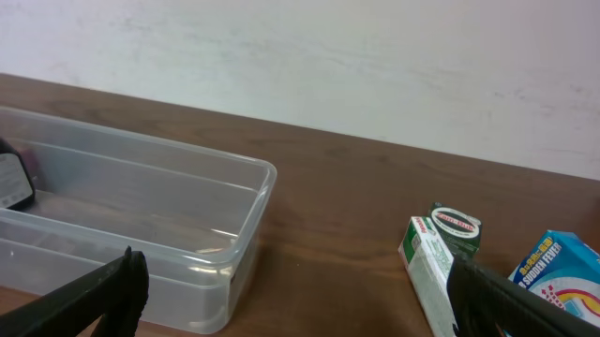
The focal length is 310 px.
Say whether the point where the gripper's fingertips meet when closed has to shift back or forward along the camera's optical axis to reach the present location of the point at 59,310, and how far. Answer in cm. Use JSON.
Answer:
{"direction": "back", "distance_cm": 3.3}

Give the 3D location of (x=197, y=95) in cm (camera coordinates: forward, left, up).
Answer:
(61.8, 20.3, 14.7)

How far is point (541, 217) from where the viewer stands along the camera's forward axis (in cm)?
45.8

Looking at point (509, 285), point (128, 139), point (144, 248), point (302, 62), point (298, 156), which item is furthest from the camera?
point (302, 62)

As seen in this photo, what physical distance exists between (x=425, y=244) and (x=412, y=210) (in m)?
0.14

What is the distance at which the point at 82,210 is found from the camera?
33.2 centimetres

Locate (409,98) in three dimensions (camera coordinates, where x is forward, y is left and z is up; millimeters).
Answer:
(560, -207, 127)

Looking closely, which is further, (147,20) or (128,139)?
(147,20)

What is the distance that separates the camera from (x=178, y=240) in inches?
12.48

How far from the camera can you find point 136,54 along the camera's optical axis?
1.951ft

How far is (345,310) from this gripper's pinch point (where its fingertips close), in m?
0.21

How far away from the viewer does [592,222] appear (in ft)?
1.53

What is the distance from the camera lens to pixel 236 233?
13.25 inches

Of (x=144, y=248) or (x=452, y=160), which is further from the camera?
(x=452, y=160)

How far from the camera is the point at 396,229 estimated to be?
1.263ft

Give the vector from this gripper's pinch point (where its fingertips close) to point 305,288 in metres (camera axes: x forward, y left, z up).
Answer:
(0.196, -0.008, -0.082)

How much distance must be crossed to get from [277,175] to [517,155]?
475 mm

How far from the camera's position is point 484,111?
21.75 inches

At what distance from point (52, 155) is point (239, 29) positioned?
1.181 ft

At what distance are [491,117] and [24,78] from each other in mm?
936

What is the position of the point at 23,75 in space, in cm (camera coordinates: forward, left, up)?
(65.1, 59.0, 19.9)

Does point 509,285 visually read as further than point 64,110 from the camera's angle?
No

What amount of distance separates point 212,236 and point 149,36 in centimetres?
44.7

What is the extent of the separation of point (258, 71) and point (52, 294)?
552mm

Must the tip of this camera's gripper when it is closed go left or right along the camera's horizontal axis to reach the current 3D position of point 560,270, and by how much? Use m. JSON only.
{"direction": "right", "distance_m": 0.209}

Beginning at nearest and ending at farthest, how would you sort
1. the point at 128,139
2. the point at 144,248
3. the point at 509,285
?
1. the point at 509,285
2. the point at 144,248
3. the point at 128,139

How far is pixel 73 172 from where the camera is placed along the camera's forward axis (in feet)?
1.09
